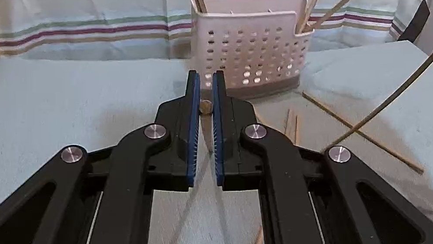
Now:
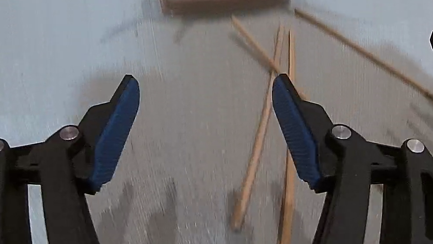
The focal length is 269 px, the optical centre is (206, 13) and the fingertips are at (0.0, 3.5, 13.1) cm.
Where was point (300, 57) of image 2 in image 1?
[304, 137]
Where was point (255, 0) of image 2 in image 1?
[270, 85]
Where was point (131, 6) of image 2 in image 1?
[165, 87]
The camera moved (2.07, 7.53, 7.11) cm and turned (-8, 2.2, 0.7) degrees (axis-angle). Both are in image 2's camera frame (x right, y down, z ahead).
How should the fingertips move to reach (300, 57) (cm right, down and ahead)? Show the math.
Match in image 1: (304, 137)
Lens distortion: too large to triangulate
Depth by eye ≈ 28.3 cm
Right of the camera ≈ 10.5 cm
Down from the camera ≈ 4.9 cm
Offset = (right, down, depth) - fingertips = (10.5, 4.9, 28.3) - (0.0, 3.5, 13.1) = (10.5, 1.4, 15.2) cm
Between the fingers? no
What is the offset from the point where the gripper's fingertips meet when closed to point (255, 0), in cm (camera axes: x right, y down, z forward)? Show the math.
Match in image 1: (270, 85)
Lens distortion: too large to triangulate
Depth by eye ≈ 35.9 cm
Right of the camera ≈ 6.7 cm
Down from the camera ≈ -1.8 cm
Offset = (right, down, depth) - fingertips = (6.7, -1.8, 35.9) - (0.0, 3.5, 13.1) = (6.7, -5.3, 22.8) cm
Between the fingers? no
